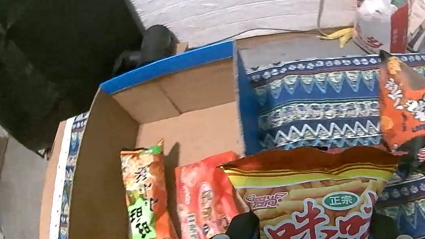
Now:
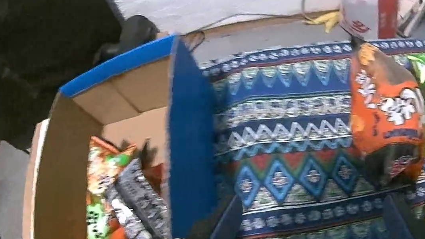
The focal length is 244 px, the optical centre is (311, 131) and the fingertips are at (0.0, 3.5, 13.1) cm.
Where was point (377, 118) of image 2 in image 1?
[405, 117]
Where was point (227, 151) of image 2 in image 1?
[273, 147]
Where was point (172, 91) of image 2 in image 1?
[238, 89]
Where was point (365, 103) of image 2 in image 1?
[394, 106]
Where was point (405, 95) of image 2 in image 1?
out of view
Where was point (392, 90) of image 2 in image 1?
[416, 94]
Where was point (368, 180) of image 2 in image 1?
[396, 170]
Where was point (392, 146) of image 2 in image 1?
[418, 138]
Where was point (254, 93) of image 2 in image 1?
[296, 98]
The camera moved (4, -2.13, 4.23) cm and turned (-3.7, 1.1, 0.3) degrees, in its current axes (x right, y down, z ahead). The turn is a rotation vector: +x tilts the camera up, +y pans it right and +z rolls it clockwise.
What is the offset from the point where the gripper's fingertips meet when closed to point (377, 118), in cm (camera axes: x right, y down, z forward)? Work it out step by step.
Same point in image 1: (405, 117)
Lens distortion: too large to triangulate
Depth ≈ 22.2 cm
Right of the camera ≈ 6.2 cm
Down from the camera ≈ -1.2 cm
From the fingertips = (right, down, depth) - fingertips = (6.2, -1.2, 22.2) - (0.0, 3.5, 13.1) = (6.2, -4.7, 9.1) cm
If I closed now, would that point be between the fingertips? no
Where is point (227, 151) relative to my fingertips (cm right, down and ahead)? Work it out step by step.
Same point in image 1: (273, 147)
Lens distortion: too large to triangulate
Depth ≈ 26.0 cm
Right of the camera ≈ -9.3 cm
Down from the camera ≈ 2.3 cm
From the fingertips = (right, down, depth) - fingertips = (-9.3, 2.3, 26.0) - (0.0, 3.5, 13.1) = (-9.3, -1.2, 12.9) cm
If I closed now, would that point be between the fingertips? no
